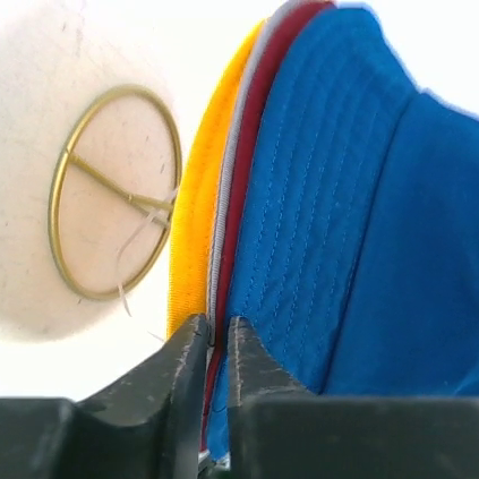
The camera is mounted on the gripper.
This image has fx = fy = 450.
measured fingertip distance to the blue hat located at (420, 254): 5.1 in
